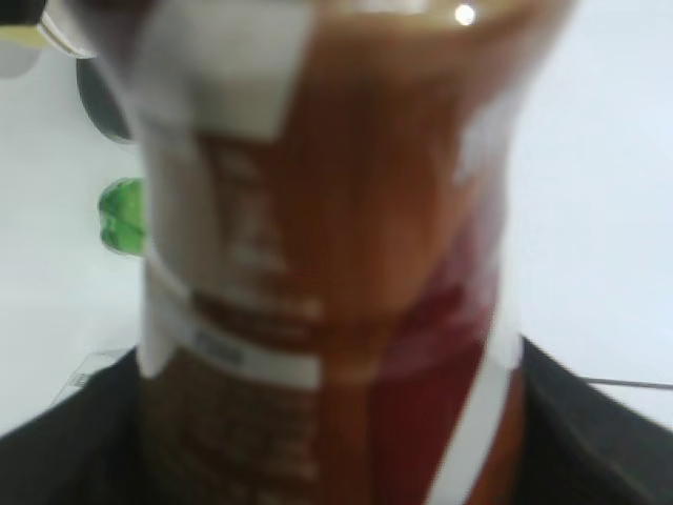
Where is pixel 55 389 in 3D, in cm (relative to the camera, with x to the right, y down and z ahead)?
(-17.4, 9.6, 32.0)

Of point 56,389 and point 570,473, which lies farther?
point 56,389

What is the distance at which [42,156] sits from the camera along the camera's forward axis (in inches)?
11.90

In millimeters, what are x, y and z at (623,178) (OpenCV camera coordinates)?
(191, -37, 350)

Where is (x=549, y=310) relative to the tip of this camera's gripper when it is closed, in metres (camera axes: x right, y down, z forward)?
(0.147, 0.028, 0.238)

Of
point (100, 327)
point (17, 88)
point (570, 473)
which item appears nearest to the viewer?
point (570, 473)

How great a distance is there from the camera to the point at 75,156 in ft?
1.08

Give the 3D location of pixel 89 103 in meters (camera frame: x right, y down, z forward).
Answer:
(-0.156, -0.081, 0.326)

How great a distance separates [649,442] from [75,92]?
0.35 meters

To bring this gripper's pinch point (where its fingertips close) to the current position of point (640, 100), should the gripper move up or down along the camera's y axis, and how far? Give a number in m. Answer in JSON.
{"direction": "up", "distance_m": 0.114}

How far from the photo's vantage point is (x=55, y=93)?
311 mm

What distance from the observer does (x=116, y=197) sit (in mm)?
354

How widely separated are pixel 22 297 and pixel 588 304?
355 mm

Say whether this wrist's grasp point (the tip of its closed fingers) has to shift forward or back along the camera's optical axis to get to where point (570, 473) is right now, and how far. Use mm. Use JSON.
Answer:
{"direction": "back", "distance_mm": 56}

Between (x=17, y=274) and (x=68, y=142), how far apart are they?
87mm

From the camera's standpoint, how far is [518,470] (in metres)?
0.08

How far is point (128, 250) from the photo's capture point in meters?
0.36

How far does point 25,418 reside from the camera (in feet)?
0.97

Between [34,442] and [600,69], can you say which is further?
[600,69]

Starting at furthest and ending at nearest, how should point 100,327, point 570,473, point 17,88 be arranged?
1. point 100,327
2. point 17,88
3. point 570,473

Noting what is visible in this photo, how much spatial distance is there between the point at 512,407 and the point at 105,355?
34.1cm

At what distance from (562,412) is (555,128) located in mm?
309

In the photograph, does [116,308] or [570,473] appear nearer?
[570,473]

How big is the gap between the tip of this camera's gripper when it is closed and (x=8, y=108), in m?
0.25

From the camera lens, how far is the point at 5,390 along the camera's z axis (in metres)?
0.28

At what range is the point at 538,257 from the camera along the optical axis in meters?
0.36

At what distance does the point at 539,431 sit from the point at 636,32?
351 millimetres
